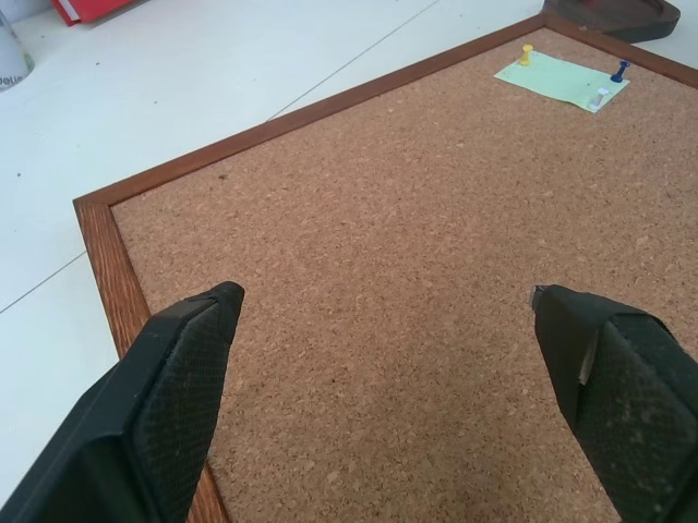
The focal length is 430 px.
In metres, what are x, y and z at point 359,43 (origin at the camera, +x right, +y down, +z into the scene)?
(0.009, -0.195, 0.371)

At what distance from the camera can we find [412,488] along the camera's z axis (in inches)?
5.57

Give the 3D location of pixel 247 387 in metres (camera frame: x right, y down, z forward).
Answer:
(-0.040, 0.048, 0.169)

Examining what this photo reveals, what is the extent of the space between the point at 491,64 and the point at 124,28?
372mm

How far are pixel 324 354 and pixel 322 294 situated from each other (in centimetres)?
3.0

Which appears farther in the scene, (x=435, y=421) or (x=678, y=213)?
(x=678, y=213)

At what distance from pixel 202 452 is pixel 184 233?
168 millimetres

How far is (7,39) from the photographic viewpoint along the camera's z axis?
36.0 centimetres

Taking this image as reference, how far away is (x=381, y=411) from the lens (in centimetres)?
15.9

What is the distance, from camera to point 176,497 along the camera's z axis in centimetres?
6.8

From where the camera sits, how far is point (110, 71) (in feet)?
1.242

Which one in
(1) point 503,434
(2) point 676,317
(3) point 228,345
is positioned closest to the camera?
(3) point 228,345

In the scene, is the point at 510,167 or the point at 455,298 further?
the point at 510,167

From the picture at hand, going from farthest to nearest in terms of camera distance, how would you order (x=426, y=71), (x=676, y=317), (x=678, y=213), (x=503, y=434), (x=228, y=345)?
(x=426, y=71)
(x=678, y=213)
(x=676, y=317)
(x=503, y=434)
(x=228, y=345)

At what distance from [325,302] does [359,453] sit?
0.066 m

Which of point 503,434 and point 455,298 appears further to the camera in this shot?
point 455,298

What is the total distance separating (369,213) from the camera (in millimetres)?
224

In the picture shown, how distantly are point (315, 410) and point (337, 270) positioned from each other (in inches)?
2.62

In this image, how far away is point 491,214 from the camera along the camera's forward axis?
0.217 m

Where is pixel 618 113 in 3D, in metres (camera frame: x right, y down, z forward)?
(0.167, -0.094, 0.261)

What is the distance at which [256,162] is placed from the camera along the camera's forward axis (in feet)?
0.855

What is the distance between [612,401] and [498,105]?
24.8cm

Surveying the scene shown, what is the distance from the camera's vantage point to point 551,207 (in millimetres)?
216
